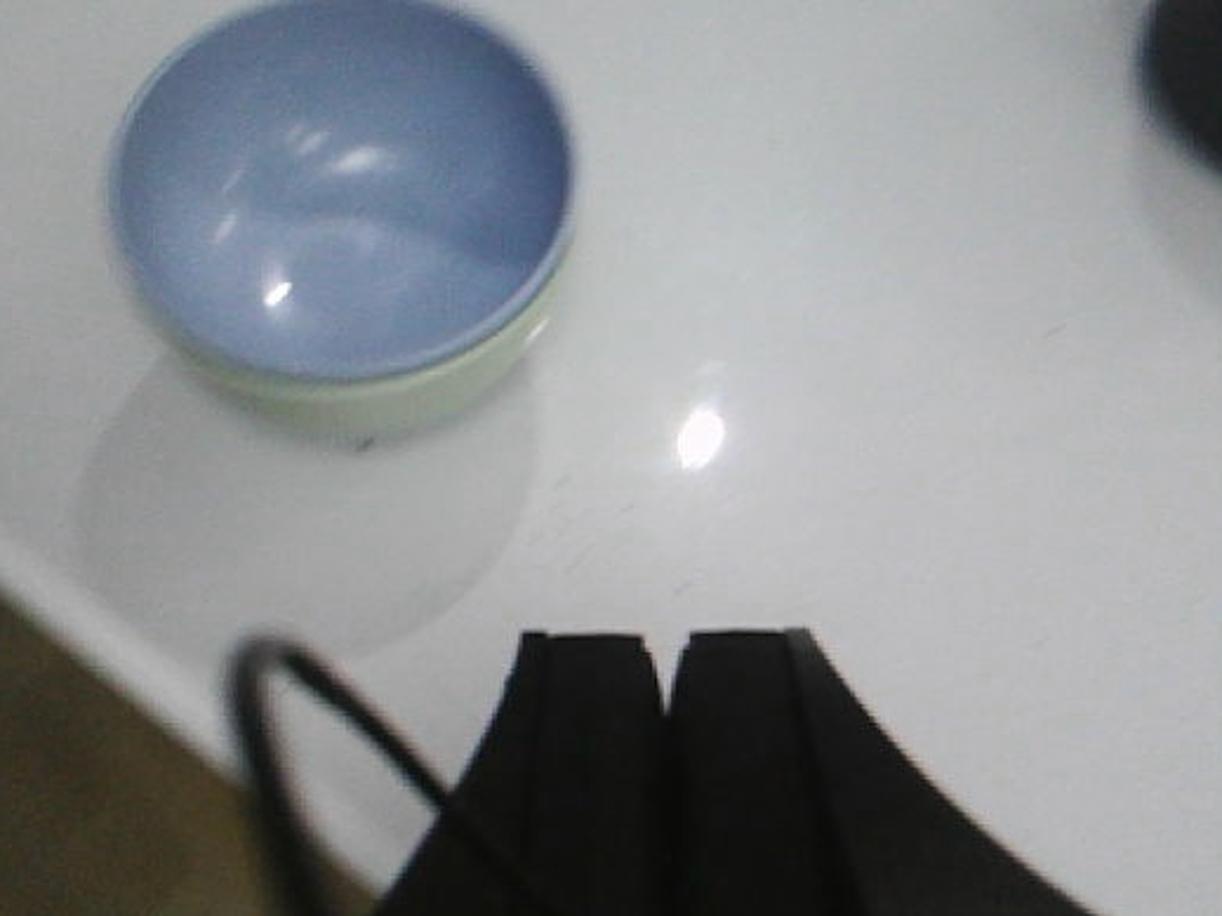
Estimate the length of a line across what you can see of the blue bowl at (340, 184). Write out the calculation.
True size: about 13.1 cm
Opposite edges: (111, 194), (570, 179)
Apparent size = sqrt((570 - 111)^2 + (194 - 179)^2) = 459 px
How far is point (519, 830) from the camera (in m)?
0.084
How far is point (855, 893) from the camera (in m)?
0.076
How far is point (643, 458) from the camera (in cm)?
37.7
